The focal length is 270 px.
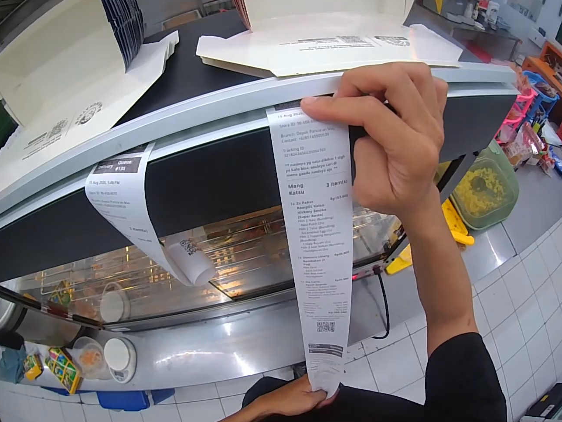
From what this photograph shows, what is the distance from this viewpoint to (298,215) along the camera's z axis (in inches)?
8.23

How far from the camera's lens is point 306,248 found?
0.225m

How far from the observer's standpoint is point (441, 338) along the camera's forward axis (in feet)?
0.988

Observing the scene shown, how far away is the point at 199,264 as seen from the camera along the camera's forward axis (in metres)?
0.256

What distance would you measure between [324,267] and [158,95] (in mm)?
224

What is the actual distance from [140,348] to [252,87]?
2.777 ft

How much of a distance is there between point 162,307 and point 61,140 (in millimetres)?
630

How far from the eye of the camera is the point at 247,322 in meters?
0.698

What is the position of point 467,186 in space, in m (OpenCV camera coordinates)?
(0.693, -0.090, 0.816)

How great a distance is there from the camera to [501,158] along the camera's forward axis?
2.564 ft

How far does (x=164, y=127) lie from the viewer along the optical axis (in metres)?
0.169

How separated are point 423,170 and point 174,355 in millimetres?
809

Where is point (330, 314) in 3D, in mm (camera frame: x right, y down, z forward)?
(53, 110, 269)

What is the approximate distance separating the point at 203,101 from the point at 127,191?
83mm

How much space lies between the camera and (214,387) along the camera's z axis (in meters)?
1.347

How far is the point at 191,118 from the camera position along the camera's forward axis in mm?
171

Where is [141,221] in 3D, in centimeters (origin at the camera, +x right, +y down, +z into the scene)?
(-10.3, 0.8, 17.8)
